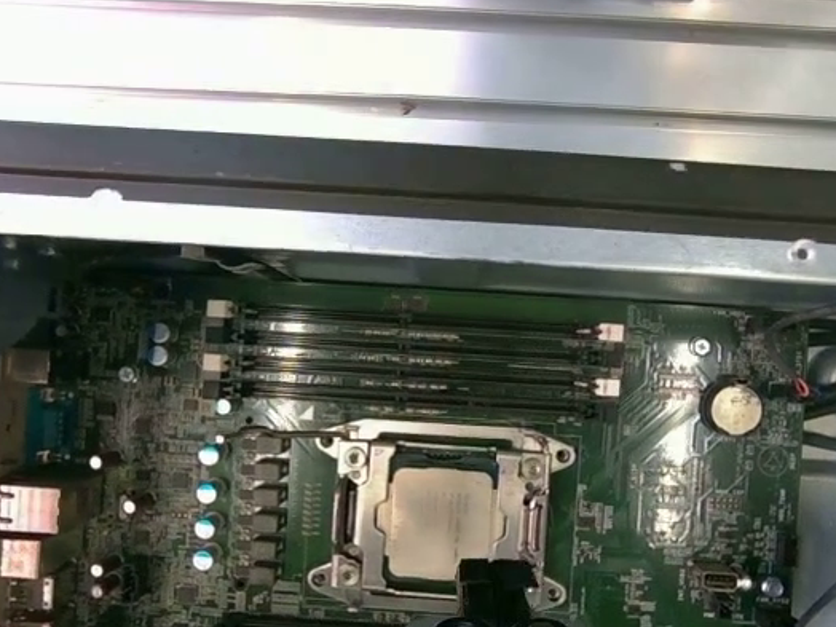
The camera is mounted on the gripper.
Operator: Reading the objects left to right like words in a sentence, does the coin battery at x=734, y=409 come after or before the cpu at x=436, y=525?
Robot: After.
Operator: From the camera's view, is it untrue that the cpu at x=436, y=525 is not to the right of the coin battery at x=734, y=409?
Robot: No.
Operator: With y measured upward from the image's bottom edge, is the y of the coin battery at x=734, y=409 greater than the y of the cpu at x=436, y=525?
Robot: Yes.
